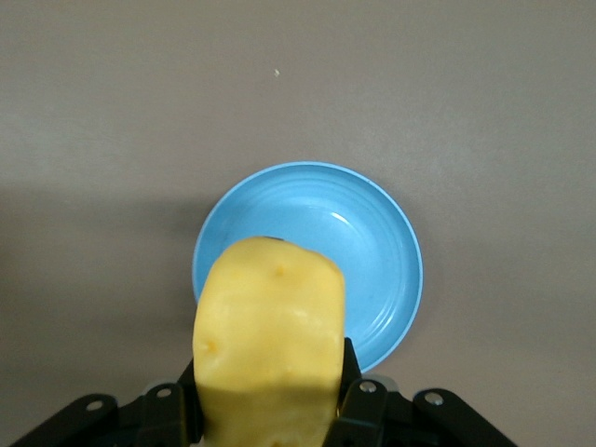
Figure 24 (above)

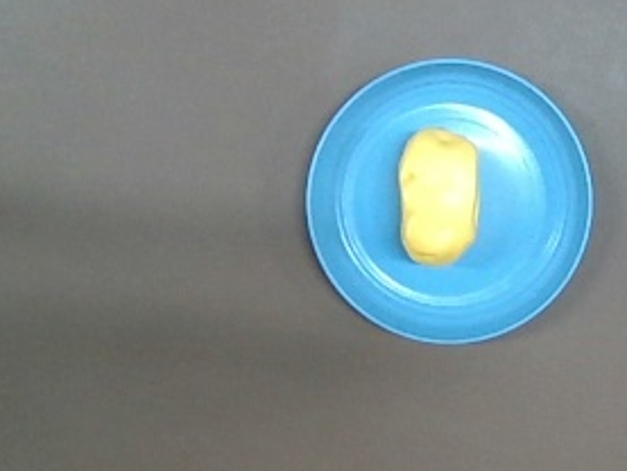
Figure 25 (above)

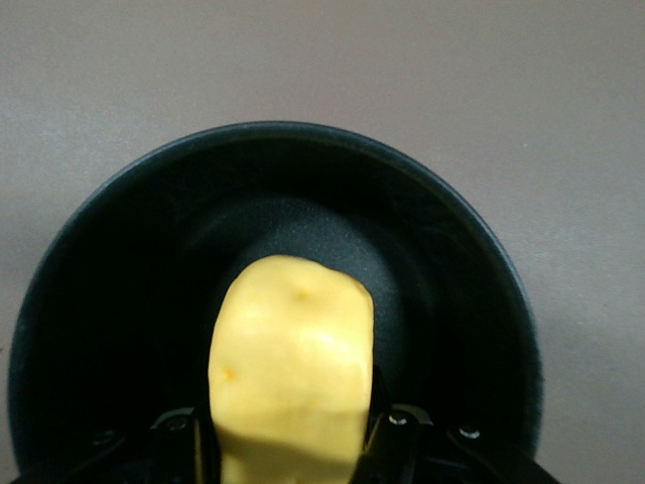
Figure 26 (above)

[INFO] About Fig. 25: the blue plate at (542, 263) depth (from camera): 59.9 cm.
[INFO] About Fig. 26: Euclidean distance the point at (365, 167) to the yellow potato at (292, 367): 7.1 cm.
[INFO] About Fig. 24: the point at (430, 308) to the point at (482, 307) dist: 4.6 cm.
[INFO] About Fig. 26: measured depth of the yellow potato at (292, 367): 11.5 cm.
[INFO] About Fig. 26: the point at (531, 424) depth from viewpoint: 12.5 cm.
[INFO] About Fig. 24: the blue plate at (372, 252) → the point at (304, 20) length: 20.9 cm.
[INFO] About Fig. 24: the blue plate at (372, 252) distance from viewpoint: 31.5 cm.
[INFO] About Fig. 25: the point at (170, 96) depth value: 64.4 cm.
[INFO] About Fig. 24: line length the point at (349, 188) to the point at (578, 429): 30.6 cm.
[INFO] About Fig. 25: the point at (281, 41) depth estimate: 62.6 cm.
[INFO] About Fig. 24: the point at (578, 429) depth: 32.9 cm.
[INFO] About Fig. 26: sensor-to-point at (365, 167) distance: 13.7 cm.
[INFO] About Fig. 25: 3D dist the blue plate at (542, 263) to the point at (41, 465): 39.9 cm.
